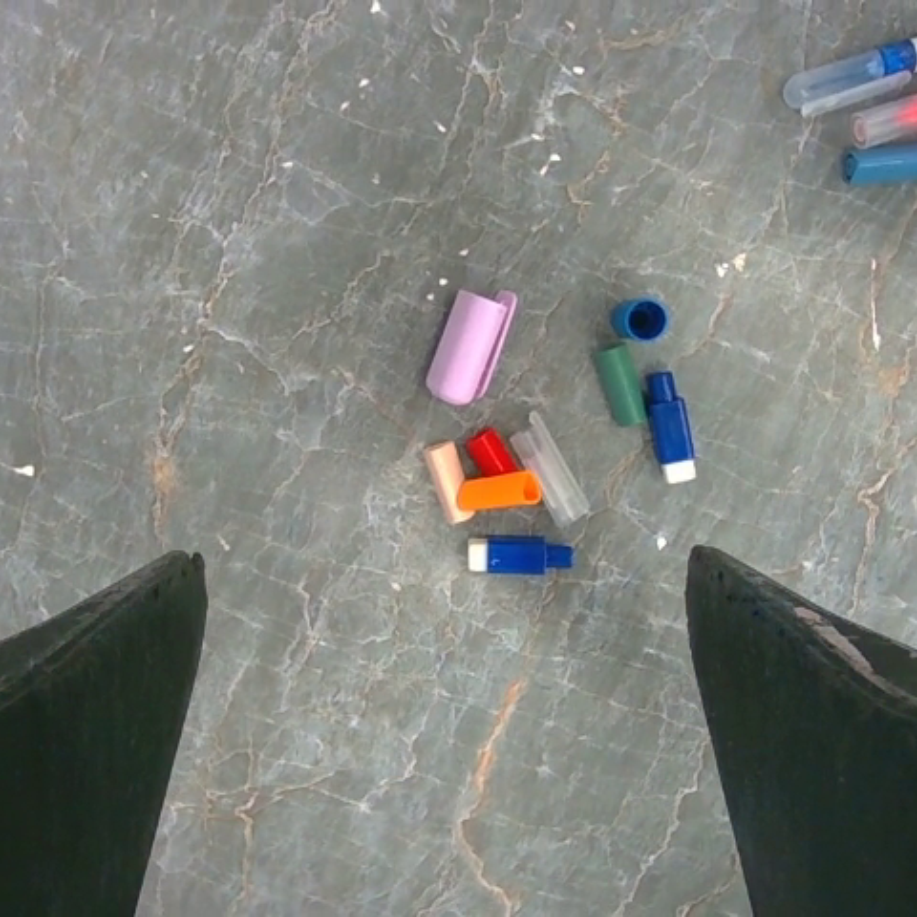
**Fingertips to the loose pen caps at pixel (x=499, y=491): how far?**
About 158 mm

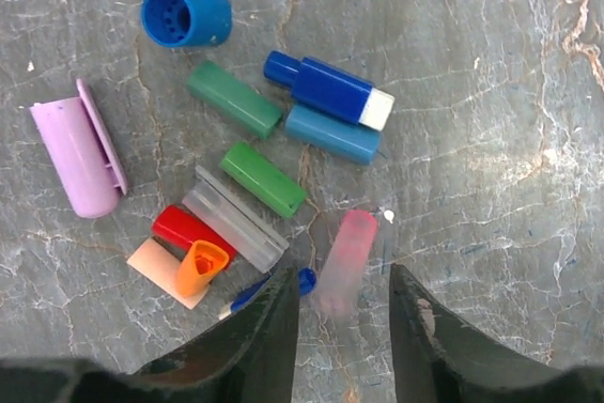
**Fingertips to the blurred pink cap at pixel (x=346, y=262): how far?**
About 26 mm

